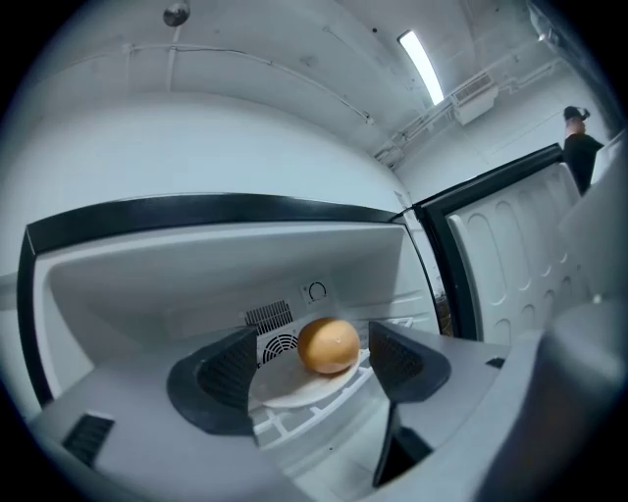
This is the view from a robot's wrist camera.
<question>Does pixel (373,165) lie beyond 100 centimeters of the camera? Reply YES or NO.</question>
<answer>YES.</answer>
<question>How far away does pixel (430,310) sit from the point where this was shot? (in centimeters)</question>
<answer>21.2 centimeters.</answer>
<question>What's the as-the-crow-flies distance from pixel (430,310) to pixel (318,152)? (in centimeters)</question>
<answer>178.0 centimeters.</answer>
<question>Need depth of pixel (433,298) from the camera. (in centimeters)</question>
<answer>21.3 centimeters.</answer>
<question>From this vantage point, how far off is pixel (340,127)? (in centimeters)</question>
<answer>197.6 centimeters.</answer>
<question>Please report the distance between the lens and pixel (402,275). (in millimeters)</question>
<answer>247 millimeters.</answer>
